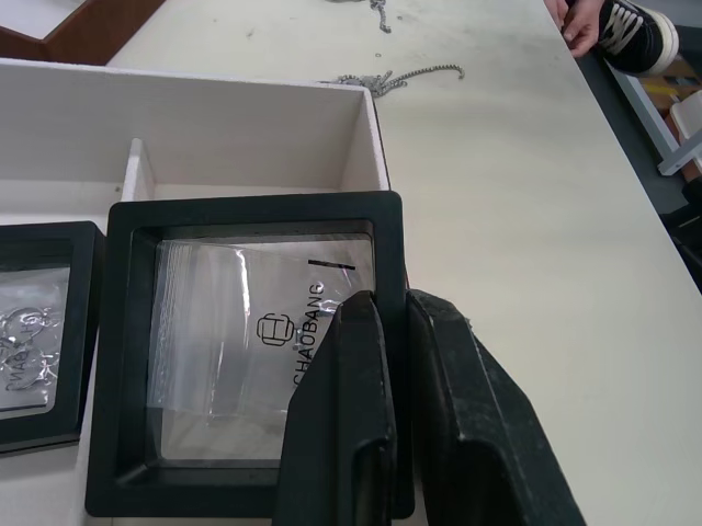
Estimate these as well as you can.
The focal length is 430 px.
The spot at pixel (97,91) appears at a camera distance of 135 millimeters.
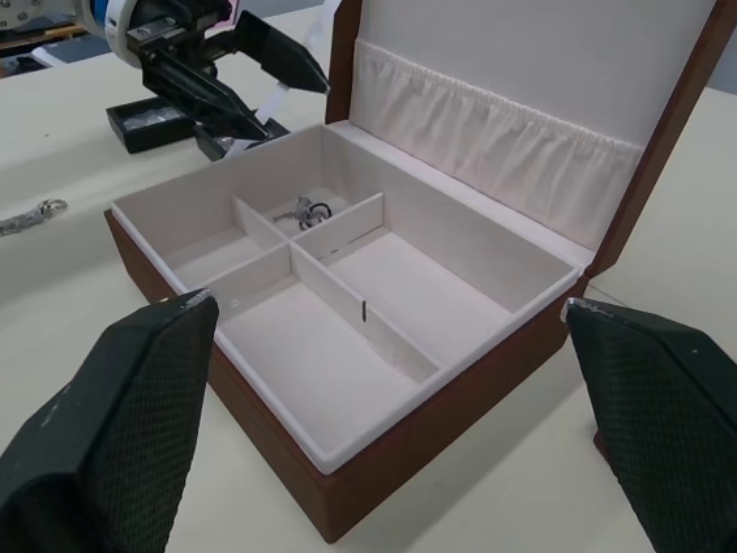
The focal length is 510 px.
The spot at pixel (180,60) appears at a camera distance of 289 millimeters.
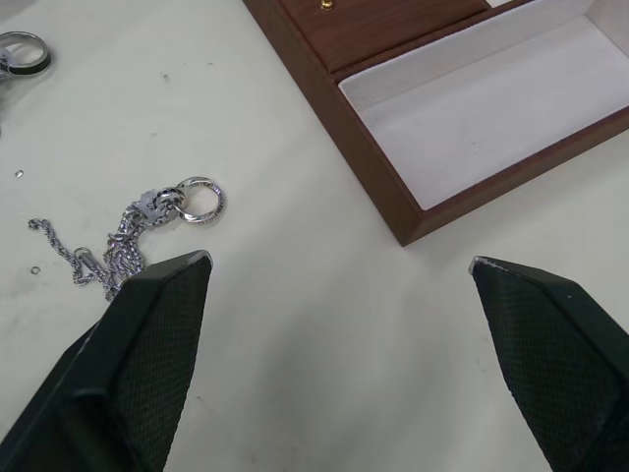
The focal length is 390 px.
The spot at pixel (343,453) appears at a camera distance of 125 millimeters.
